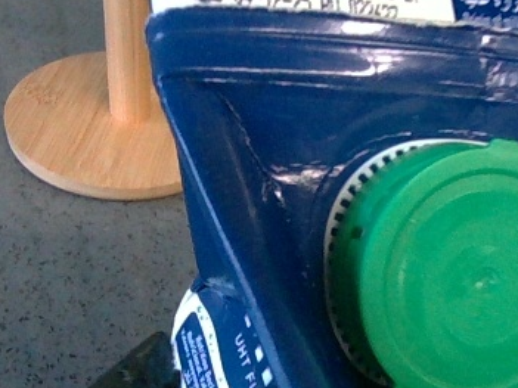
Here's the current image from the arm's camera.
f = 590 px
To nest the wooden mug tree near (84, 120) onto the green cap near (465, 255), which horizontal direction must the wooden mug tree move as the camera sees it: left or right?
Right
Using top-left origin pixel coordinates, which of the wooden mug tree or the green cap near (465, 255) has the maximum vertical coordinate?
The green cap
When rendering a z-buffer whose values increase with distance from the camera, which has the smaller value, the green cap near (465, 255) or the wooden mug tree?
The green cap
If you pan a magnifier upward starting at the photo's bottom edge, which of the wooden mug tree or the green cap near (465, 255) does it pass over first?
The green cap
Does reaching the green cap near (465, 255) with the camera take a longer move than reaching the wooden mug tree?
No
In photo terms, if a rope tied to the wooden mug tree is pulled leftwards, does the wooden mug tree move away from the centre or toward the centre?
Away from the centre
